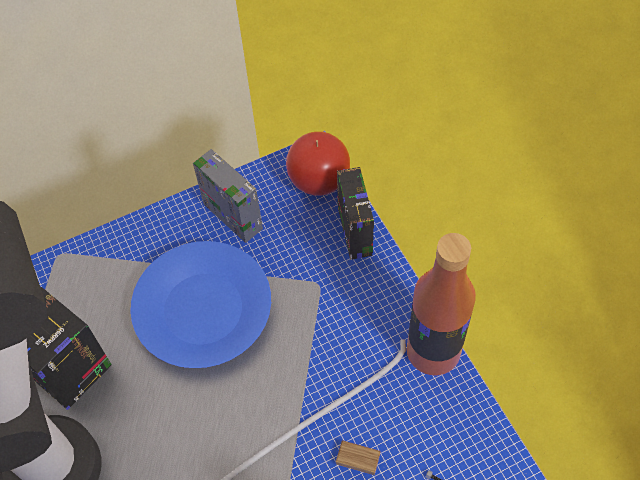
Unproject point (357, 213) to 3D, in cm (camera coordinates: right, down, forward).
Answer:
(4.1, -2.9, 99.3)

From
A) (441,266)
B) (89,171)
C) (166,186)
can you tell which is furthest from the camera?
(166,186)

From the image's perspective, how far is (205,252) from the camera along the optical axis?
3.440 ft

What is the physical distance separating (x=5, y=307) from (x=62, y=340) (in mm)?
318

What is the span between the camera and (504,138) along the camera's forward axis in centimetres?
188.1

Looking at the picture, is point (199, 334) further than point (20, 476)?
Yes

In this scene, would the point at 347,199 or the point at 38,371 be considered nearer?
the point at 38,371

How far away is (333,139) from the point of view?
1.06 meters

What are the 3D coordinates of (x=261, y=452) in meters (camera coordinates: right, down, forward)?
(-0.061, 0.222, 0.938)

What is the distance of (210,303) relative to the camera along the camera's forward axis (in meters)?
1.03

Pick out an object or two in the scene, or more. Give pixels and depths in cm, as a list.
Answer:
- bottle [442,308]: 85.1 cm
- block [358,457]: 92.6 cm

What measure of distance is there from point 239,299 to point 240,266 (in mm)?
39

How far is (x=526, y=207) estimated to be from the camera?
1.79 metres

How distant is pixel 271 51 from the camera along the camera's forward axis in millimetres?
2021

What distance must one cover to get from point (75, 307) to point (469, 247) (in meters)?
0.48

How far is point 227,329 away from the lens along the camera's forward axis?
101.1 centimetres

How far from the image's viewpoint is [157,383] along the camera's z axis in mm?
985

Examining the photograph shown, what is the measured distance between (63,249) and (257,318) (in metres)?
0.26
